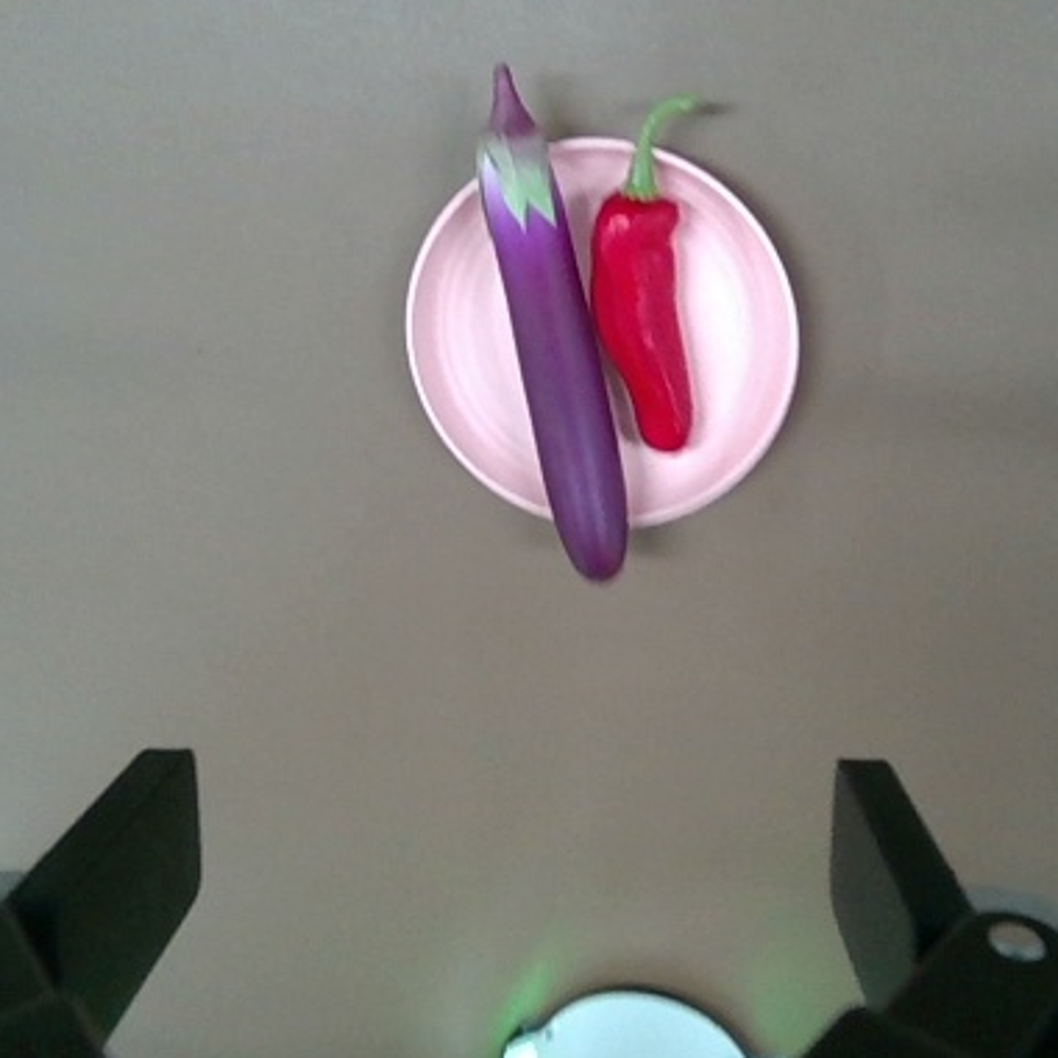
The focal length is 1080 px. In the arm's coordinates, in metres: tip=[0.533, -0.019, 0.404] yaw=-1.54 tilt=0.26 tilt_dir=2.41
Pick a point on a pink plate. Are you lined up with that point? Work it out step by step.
Pink plate: pixel (739, 321)
Spot straight below the gripper: (708, 322)
Error right in the image ≈ 0.016 m
Error up in the image ≈ 0.002 m
Image right, in the arm's axes = (cos(yaw), sin(yaw)) = (cos(-1.54), sin(-1.54)) = (0.031, -1.000)
Image up, in the arm's axes = (-sin(yaw), cos(yaw)) = (1.000, 0.031)
Move = error right × image right + error up × image up = 0.016 × (0.031, -1.000) + 0.002 × (1.000, 0.031) = (0.002, -0.016) m
Goal = tip + move = (0.533, -0.019) + (0.002, -0.016) = (0.535, -0.035) m
Length of the move = √(0.002² + (-0.016)²) = 0.016 m
Lined up (within 0.02 m)? 0.016 < 0.02, so yes
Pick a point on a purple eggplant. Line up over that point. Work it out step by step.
Purple eggplant: pixel (524, 207)
Spot straight below the gripper: (708, 322)
Error right in the image ≈ -0.079 m
Error up in the image ≈ 0.062 m
Image right, in the arm's axes = (cos(yaw), sin(yaw)) = (cos(-1.54), sin(-1.54)) = (0.031, -1.000)
Image up, in the arm's axes = (-sin(yaw), cos(yaw)) = (1.000, 0.031)
Move = error right × image right + error up × image up = -0.079 × (0.031, -1.000) + 0.062 × (1.000, 0.031) = (0.060, 0.081) m
Goal = tip + move = (0.533, -0.019) + (0.060, 0.081) = (0.593, 0.062) m
Length of the move = √(0.060² + 0.081²) = 0.101 m
Already lined up (within 0.02 m)? 0.101 ≥ 0.02, so no
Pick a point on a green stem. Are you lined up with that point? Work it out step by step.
Green stem: pixel (641, 187)
Spot straight below the gripper: (708, 322)
Error right in the image ≈ -0.029 m
Error up in the image ≈ 0.070 m
Image right, in the arm's axes = (cos(yaw), sin(yaw)) = (cos(-1.54), sin(-1.54)) = (0.031, -1.000)
Image up, in the arm's axes = (-sin(yaw), cos(yaw)) = (1.000, 0.031)
Move = error right × image right + error up × image up = -0.029 × (0.031, -1.000) + 0.070 × (1.000, 0.031) = (0.069, 0.031) m
Goal = tip + move = (0.533, -0.019) + (0.069, 0.031) = (0.602, 0.012) m
Length of the move = √(0.069² + 0.031²) = 0.076 m
Lined up (within 0.02 m)? 0.076 ≥ 0.02, so no
